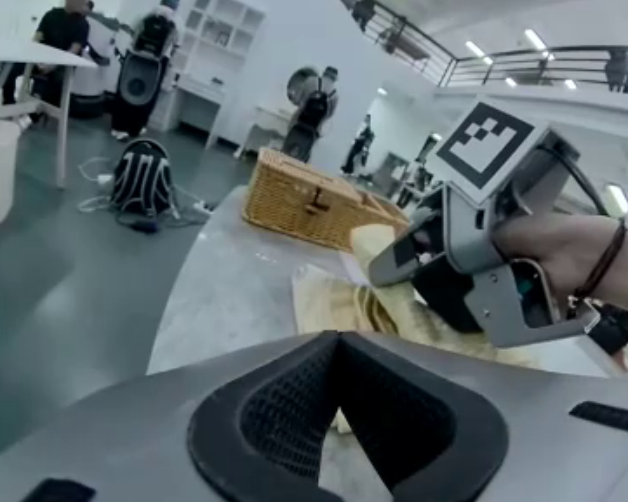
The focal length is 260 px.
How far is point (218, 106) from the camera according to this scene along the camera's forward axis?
10.772 feet

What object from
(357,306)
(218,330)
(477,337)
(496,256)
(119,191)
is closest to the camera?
(496,256)

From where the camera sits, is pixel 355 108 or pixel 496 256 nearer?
pixel 496 256

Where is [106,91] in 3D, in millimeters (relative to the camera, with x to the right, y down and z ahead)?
(-2525, -1774, 2336)

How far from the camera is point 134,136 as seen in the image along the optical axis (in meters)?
2.317

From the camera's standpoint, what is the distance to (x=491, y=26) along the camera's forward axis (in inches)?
177.04

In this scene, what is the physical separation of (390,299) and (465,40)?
933.8cm

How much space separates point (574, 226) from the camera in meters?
0.123

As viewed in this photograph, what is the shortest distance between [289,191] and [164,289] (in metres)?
1.046

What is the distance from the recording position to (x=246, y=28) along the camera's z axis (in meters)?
2.626

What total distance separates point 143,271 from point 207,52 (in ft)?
10.307

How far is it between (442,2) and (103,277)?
953.6cm

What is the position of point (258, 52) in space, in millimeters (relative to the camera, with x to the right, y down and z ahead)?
(-797, -2607, 2871)

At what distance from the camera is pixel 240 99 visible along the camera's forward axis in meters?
3.180

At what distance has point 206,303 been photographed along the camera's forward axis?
9.55 inches

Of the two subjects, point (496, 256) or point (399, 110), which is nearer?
point (496, 256)

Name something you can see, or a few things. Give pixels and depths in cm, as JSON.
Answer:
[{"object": "pants", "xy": [352, 299], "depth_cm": 30.7}]

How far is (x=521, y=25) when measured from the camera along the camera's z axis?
3785mm
